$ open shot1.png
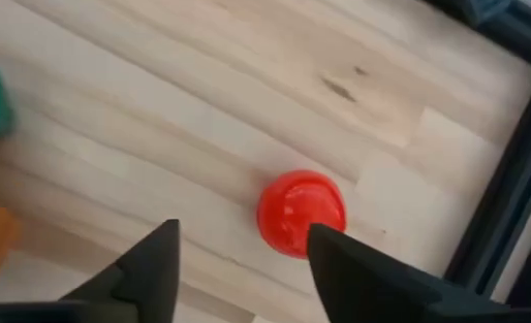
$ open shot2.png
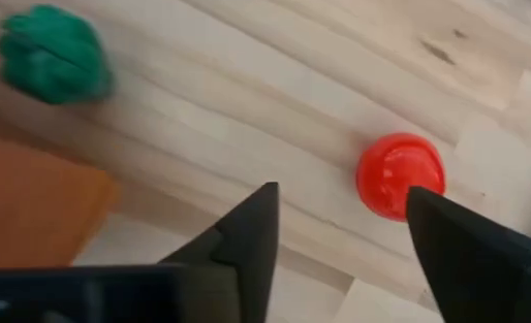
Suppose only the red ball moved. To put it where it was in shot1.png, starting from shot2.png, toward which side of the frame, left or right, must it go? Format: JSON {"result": "left"}
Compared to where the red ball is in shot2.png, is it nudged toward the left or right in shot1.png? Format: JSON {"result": "left"}
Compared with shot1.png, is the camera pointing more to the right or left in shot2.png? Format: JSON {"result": "left"}
